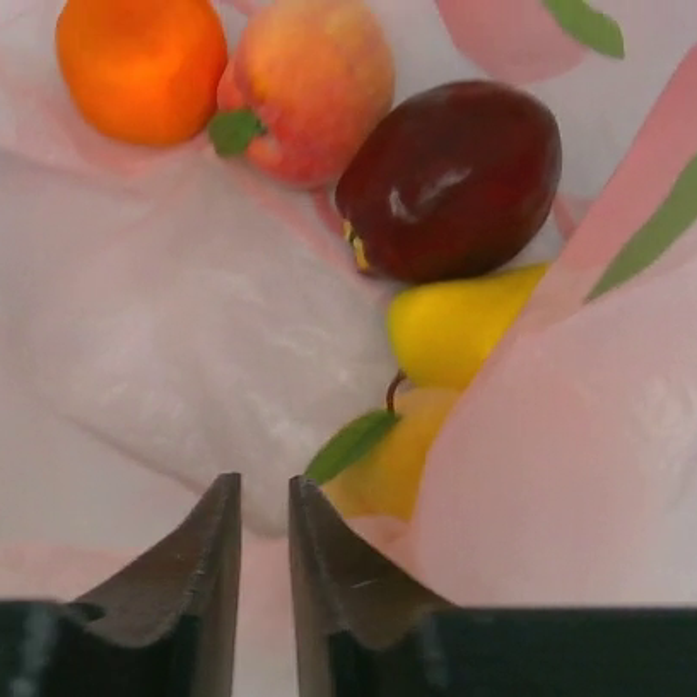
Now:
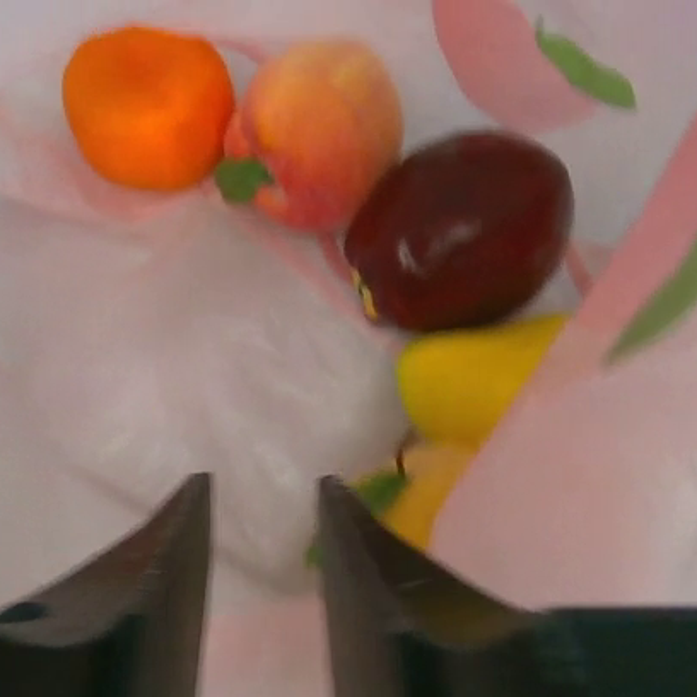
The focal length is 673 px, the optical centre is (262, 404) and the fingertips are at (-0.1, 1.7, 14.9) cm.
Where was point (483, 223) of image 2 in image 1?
[473, 170]
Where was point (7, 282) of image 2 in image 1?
[3, 233]
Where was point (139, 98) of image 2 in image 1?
[132, 46]
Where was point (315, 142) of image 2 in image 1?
[307, 92]
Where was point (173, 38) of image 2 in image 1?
out of view
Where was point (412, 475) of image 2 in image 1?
[402, 414]
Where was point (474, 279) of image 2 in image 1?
[463, 226]
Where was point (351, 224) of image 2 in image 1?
[342, 176]
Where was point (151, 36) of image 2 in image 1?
out of view
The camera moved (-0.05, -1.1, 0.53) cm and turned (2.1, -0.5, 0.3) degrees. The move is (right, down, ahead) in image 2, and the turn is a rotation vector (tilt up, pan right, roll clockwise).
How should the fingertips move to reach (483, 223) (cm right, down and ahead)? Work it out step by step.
In image 1: (473, 170)
Lens distortion: small
Corrected for the turn = (473, 170) rotated by (-2.1, 0.5, -0.3) degrees = (476, 196)
Disparity in y = 196 − 223 = -27 px
Pixels from centre = 196 − 404 = -208 px
Depth = (focal length × move down − pixels from centre × move ahead) ÷ disparity = (673 × (-1.1) − (-208) × 0.53) ÷ (-27) = (-740.3 − (-110.24)) ÷ (-27) = -630.06 ÷ (-27) = 23.3 cm
Right of the camera = (x − centre x) × depth ÷ focal length = (483 − 262) × 23.3 ÷ 673 = 7.7 cm
Down from the camera = (y − centre y) × depth ÷ focal length = (223 − 404) × 23.3 ÷ 673 = -6.3 cm
Offset = (right, down, depth) − fingertips = (7.7, -6.3, 23.3) − (-0.1, 1.7, 14.9) = (7.8, -8.0, 8.4) cm
Would the fingertips close on that exact spot? no
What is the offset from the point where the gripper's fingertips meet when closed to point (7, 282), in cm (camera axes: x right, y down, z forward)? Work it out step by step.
In image 1: (3, 233)
Lens distortion: small
Corrected for the turn = (3, 233) rotated by (-2.1, 0.5, -0.3) degrees = (11, 261)
Disparity in y = 261 − 282 = -21 px
Pixels from centre = 261 − 404 = -143 px
Depth = (focal length × move down − pixels from centre × move ahead) ÷ disparity = (673 × (-1.1) − (-143) × 0.53) ÷ (-21) = (-740.3 − (-75.79)) ÷ (-21) = -664.51 ÷ (-21) = 31.6 cm
Right of the camera = (x − centre x) × depth ÷ focal length = (7 − 262) × 31.6 ÷ 673 = -12.0 cm
Down from the camera = (y − centre y) × depth ÷ focal length = (282 − 404) × 31.6 ÷ 673 = -5.7 cm
Offset = (right, down, depth) − fingertips = (-12.0, -5.7, 31.6) − (-0.1, 1.7, 14.9) = (-11.9, -7.4, 16.7) cm
Would the fingertips close on that exact spot? no
